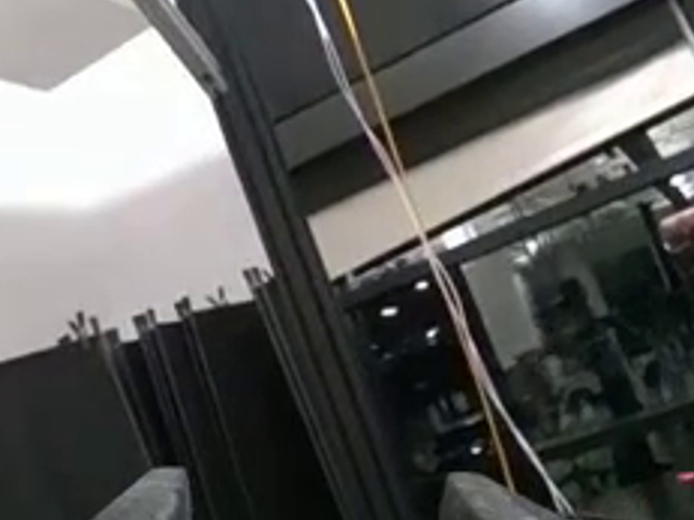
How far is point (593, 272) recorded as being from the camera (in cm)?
375.2

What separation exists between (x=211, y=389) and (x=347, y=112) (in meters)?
1.340

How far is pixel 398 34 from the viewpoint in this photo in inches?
147.11

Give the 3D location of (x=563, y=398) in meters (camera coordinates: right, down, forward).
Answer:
(0.813, 0.532, 3.783)

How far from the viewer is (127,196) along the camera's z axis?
366.8 centimetres

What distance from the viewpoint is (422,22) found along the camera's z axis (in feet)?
12.171

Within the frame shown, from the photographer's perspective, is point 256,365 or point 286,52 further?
point 286,52

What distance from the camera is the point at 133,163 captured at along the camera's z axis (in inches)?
145.47

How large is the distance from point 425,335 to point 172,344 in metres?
1.216

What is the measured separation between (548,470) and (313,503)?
44.62 inches

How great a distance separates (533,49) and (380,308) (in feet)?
3.622

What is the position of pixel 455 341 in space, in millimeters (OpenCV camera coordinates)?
(407, 318, 3813)

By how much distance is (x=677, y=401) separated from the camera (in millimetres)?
3663

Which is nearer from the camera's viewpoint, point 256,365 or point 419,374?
point 256,365

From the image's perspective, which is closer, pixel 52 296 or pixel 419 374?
pixel 52 296

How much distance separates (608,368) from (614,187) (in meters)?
0.667

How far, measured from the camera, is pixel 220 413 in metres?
2.942

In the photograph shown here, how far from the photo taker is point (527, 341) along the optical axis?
12.518ft

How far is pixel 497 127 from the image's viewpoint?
376.6 cm

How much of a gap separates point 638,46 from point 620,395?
1256 millimetres

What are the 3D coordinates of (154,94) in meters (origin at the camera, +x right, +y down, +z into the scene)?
(-0.740, -0.628, 3.720)
